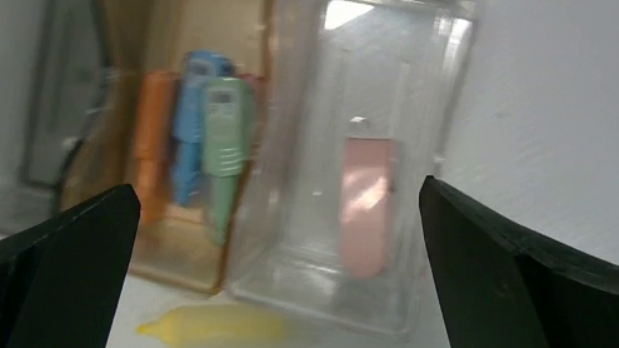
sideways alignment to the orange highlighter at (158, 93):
0.065 meters to the left.
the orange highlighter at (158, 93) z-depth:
0.254 meters.
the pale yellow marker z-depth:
0.268 meters.
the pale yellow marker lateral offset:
0.049 meters to the left.
